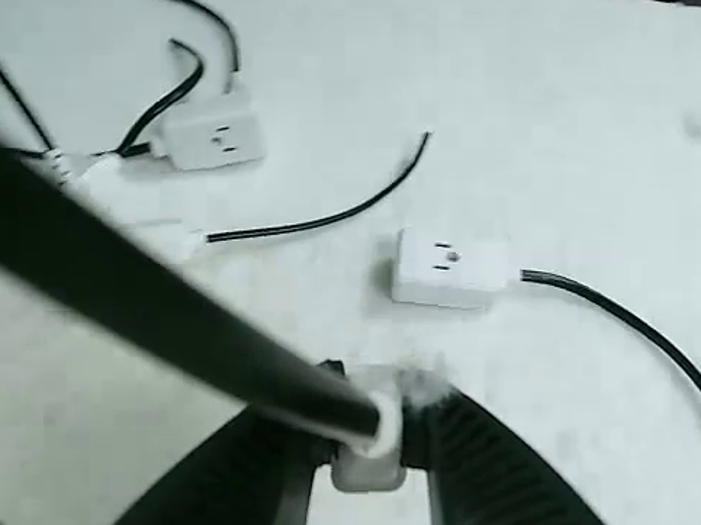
[request] which one is more distant point column 636, row 428 or the small two-prong plug located at column 366, row 445
[reply] Point column 636, row 428.
[request] Tell which is farther away: point column 77, row 456 or point column 173, row 316.
[reply] Point column 77, row 456.
[request] What is the depth value of the white outlet socket located at column 447, row 270?
[reply] Approximately 280 millimetres.
[request] Distance of the small two-prong plug located at column 366, row 445 relative to the white outlet socket located at column 447, row 270?
[reply] Approximately 172 millimetres.
[request] From this vantage point, how far off is point column 462, row 395?
[reply] Approximately 121 millimetres.
